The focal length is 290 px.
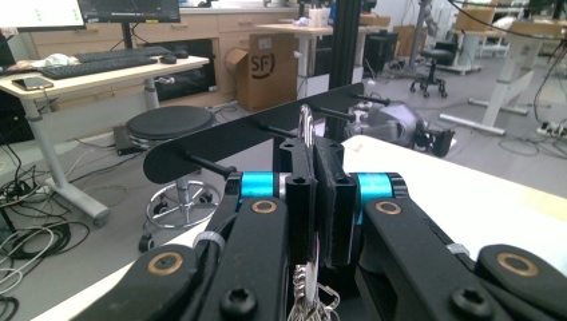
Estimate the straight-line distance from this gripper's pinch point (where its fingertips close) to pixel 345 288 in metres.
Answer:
0.233

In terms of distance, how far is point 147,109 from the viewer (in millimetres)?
1729

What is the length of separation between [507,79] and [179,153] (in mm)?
2706

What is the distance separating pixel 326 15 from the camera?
2180 mm

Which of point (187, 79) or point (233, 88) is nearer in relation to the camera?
point (187, 79)

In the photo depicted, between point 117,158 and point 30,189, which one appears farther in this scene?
point 117,158

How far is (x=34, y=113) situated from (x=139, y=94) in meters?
0.521

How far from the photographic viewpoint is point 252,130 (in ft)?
0.692

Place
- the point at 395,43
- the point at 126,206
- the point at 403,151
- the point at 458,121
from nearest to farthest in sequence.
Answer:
the point at 403,151
the point at 126,206
the point at 458,121
the point at 395,43

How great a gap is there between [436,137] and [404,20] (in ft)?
9.273

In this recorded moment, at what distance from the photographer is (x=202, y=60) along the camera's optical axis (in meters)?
1.477

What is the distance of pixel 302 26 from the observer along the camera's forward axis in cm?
221.2

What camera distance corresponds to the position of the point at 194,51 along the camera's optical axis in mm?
2427

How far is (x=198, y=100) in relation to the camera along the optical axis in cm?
263.0

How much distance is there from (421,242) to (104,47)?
7.839 ft

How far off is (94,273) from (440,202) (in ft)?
3.941

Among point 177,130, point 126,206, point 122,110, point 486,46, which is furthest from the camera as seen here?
point 486,46

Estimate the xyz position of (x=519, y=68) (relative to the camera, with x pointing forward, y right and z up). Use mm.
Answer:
(2163, 1772, 689)

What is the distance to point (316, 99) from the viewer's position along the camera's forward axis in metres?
0.261

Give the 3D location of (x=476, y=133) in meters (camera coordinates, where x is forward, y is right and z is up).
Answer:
(2.295, 1.537, 0.219)

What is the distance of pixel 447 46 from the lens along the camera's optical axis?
3852mm

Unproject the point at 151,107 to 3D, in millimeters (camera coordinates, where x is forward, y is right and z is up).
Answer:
(1707, -778, 312)

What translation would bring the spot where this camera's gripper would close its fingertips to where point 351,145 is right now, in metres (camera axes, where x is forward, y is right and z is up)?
(0.547, 0.143, 0.042)

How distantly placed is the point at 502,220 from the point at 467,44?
4.847 m

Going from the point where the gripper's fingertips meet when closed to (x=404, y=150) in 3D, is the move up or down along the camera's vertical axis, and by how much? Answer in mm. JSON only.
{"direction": "up", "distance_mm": 29}

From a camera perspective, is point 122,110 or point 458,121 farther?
point 458,121

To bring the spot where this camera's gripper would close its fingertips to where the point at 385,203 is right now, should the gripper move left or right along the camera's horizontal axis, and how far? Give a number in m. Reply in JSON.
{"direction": "right", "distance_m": 0.017}
